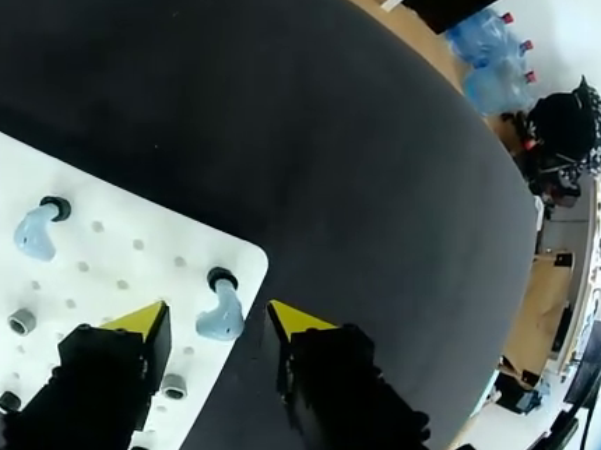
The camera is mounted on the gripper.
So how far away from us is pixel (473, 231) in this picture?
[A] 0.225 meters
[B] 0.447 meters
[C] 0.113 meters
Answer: [A] 0.225 meters
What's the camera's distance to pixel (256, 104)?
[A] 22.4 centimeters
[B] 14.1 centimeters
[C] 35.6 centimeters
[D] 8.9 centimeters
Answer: [B] 14.1 centimeters
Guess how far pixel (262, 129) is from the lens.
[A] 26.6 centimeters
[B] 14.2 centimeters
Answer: [B] 14.2 centimeters
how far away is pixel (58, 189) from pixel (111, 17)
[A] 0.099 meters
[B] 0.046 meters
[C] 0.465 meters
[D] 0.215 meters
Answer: [A] 0.099 meters
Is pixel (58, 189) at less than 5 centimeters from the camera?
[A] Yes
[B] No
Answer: [B] No
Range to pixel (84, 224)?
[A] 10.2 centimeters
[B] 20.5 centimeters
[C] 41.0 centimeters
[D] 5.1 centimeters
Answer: [A] 10.2 centimeters
